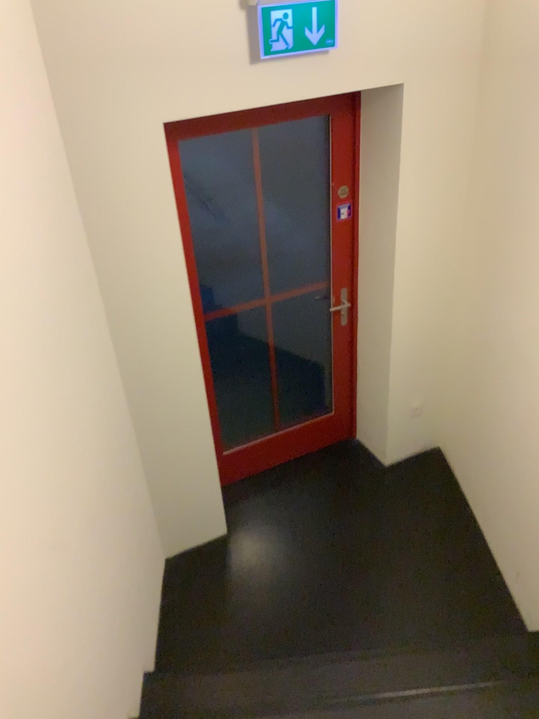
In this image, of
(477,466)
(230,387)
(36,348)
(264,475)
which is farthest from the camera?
(230,387)

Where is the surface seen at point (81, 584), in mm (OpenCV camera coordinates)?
(-543, 675, 1751)

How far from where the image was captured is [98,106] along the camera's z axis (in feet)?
6.58

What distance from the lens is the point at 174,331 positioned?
2.54 m

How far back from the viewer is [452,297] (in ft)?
10.4

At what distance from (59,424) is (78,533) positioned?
339 mm

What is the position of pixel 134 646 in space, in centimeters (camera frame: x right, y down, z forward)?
(-52, 115, 236)

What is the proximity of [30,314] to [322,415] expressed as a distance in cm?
243

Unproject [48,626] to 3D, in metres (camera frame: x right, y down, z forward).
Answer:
(-0.54, 0.67, 1.48)

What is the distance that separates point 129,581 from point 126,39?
1949mm

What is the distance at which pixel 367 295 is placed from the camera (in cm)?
322

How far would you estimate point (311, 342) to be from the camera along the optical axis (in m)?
4.39

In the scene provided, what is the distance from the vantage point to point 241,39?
82.8 inches

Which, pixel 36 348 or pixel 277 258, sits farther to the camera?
pixel 277 258

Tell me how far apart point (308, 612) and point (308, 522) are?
555mm

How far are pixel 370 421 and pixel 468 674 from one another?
1.56m

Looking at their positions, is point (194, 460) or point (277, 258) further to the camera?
point (277, 258)

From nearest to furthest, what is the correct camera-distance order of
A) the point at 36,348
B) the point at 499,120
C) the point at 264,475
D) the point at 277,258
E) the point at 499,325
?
the point at 36,348, the point at 499,120, the point at 499,325, the point at 264,475, the point at 277,258

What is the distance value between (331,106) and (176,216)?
2.94 ft

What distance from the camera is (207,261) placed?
4242 mm

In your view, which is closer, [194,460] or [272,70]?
[272,70]

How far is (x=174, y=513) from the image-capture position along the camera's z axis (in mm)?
2996

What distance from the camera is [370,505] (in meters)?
3.35
